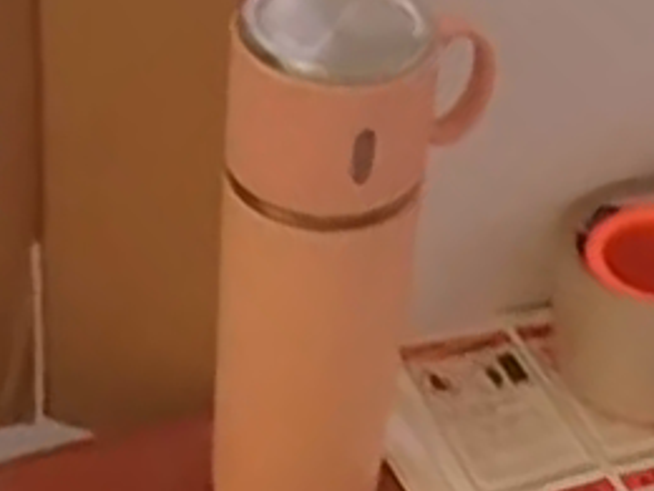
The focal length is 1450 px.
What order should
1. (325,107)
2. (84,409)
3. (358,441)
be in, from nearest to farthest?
(325,107) → (358,441) → (84,409)

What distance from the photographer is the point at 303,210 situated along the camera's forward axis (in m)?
0.47

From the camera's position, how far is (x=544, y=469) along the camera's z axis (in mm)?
606

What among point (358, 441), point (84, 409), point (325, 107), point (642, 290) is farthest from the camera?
point (84, 409)

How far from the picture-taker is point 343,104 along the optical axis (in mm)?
439

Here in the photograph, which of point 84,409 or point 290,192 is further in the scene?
point 84,409

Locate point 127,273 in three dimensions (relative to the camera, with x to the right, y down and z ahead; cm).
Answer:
(-9.1, 1.3, 66.0)

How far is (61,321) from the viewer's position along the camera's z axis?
66.9 cm

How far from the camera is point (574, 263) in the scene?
619 mm

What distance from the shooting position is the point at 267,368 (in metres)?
0.54

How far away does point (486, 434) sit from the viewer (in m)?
0.62

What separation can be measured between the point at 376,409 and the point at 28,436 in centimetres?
22.0

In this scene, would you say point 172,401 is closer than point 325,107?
No

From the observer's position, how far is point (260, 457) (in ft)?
1.83

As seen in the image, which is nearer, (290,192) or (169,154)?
(290,192)

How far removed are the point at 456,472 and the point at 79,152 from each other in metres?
0.21

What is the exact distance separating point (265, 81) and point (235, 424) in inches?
6.40

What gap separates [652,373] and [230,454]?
0.618 ft

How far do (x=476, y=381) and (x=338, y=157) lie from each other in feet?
0.74

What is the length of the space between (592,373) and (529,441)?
4.3 cm

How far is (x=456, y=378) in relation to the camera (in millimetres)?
646

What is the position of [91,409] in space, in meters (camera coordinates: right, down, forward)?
(-0.113, 0.078, 0.695)

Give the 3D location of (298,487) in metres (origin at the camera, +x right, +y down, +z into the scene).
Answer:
(-0.011, 0.093, 0.560)
